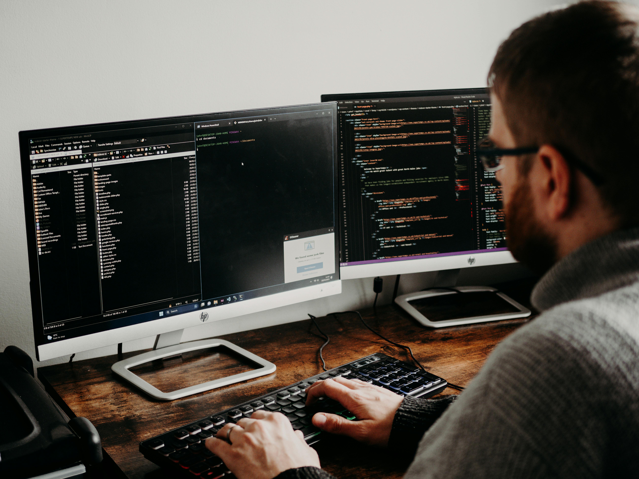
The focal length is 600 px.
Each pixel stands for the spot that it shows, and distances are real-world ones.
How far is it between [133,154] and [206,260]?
0.83 feet

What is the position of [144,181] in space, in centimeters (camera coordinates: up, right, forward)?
(11, -32, 111)

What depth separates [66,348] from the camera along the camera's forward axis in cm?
107

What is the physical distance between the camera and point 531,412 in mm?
538

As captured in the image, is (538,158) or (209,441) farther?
(209,441)

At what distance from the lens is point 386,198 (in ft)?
4.78

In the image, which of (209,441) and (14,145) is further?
(14,145)

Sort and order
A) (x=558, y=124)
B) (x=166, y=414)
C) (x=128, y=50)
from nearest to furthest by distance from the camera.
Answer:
(x=558, y=124) < (x=166, y=414) < (x=128, y=50)

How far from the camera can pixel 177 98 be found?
4.48 ft

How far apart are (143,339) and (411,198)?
2.36 ft

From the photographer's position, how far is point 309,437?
0.94 metres

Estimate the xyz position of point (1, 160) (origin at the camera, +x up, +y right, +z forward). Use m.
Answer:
(0.16, -0.63, 1.20)

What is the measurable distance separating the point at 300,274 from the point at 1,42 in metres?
0.76

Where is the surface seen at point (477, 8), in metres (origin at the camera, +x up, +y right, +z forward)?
(0.67, 0.46, 1.73)

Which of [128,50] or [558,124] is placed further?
[128,50]

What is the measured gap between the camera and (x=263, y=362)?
1272mm

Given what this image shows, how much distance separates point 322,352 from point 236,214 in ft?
1.21

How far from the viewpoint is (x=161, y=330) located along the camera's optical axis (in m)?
1.18

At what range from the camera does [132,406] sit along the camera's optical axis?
1.10 m

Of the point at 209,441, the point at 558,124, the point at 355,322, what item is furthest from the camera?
the point at 355,322

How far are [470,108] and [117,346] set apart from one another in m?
1.01

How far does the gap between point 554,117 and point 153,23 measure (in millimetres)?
959

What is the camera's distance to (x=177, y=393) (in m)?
1.13
